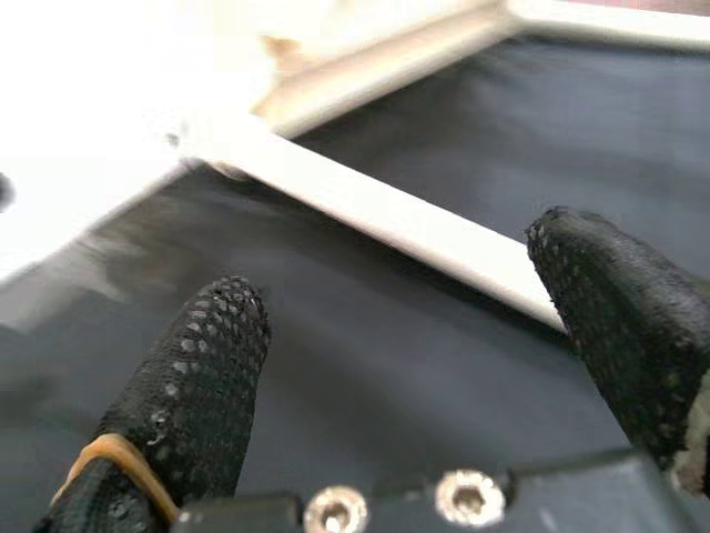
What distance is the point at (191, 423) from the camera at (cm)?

6.4

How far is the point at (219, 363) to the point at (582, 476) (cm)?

5.5

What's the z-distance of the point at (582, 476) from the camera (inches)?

1.9

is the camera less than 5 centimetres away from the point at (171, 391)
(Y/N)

N

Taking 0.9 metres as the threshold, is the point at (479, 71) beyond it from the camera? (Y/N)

N

